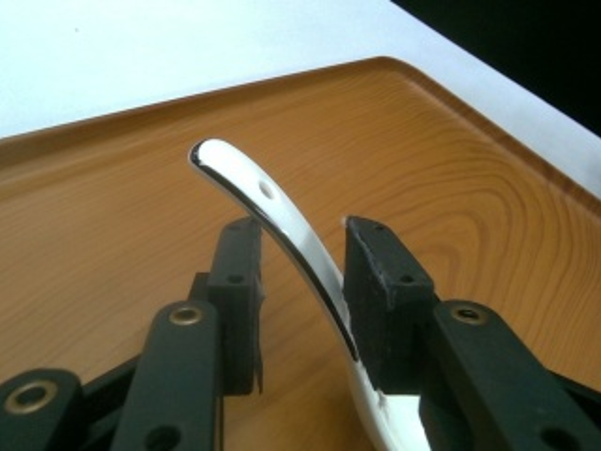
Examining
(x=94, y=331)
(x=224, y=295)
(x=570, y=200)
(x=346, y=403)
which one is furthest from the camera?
(x=570, y=200)

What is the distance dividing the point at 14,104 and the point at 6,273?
3.60 inches

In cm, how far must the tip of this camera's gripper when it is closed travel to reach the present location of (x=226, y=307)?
4.4

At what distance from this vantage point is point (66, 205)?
0.470ft

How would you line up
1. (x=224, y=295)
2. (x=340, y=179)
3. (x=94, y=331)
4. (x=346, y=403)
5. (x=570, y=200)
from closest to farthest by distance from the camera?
(x=224, y=295) → (x=94, y=331) → (x=346, y=403) → (x=340, y=179) → (x=570, y=200)

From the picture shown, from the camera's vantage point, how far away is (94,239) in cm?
13.9

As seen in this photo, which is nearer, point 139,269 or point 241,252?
point 241,252

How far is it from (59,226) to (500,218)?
250mm

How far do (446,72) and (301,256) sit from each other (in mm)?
423

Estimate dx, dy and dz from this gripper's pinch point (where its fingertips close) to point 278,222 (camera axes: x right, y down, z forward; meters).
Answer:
(-0.004, -0.008, -0.029)

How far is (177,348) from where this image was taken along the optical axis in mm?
59

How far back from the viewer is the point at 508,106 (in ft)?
1.473

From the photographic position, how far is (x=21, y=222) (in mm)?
131

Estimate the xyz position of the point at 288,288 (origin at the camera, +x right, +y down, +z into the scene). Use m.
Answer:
(-0.005, 0.025, 0.162)

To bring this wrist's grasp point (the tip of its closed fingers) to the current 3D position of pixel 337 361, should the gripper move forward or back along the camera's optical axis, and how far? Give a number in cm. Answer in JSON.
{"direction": "forward", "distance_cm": 3.5}

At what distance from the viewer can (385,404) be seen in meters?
0.105

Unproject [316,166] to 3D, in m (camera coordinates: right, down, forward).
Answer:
(0.008, -0.032, 0.225)

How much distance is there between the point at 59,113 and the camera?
0.176 metres

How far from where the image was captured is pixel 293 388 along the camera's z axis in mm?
135

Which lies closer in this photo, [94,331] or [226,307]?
[226,307]

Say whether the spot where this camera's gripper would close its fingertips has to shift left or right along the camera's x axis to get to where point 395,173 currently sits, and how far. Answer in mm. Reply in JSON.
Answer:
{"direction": "right", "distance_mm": 58}

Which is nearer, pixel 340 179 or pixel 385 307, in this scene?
pixel 385 307

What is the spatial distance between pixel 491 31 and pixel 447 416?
3.702 ft

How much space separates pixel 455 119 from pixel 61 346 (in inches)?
13.10

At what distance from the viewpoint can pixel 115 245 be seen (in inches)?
5.57

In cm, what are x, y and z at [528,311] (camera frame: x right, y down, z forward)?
(11.5, 4.4, 21.8)
